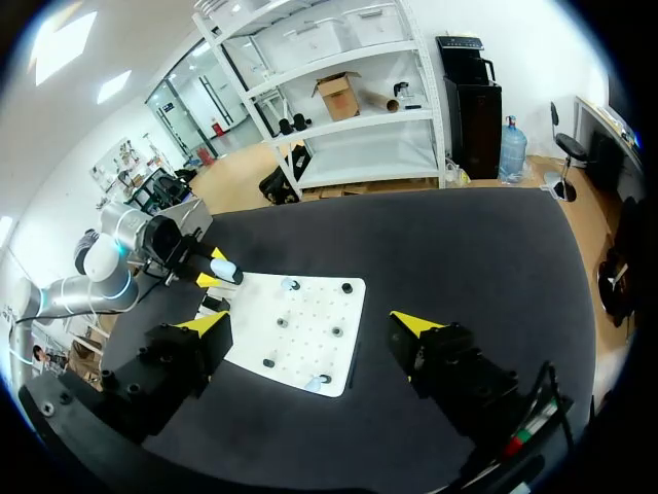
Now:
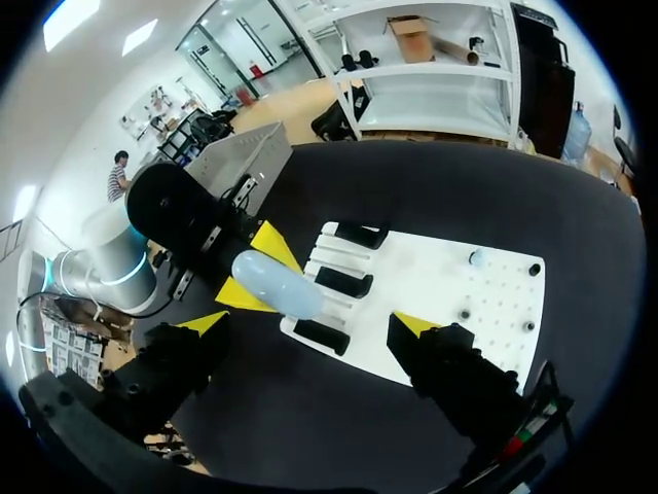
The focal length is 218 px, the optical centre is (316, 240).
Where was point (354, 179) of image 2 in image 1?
[241, 240]
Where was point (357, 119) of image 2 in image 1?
[297, 179]
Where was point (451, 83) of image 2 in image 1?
[384, 132]
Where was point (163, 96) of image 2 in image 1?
[131, 150]
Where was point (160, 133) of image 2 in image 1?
[127, 188]
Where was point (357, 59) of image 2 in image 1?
[292, 122]
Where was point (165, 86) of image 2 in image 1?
[132, 141]
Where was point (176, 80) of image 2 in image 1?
[143, 136]
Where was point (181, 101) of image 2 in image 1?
[147, 157]
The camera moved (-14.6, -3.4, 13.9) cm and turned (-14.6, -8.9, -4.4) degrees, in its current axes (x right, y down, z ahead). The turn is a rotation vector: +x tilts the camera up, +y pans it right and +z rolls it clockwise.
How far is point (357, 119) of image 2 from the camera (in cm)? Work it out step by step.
Same point in image 1: (297, 179)
Lens distortion: too large to triangulate
Estimated depth ≈ 142.2 cm
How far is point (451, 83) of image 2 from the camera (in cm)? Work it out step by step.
Same point in image 1: (384, 132)
Lens distortion: too large to triangulate
Estimated depth ≈ 107.4 cm
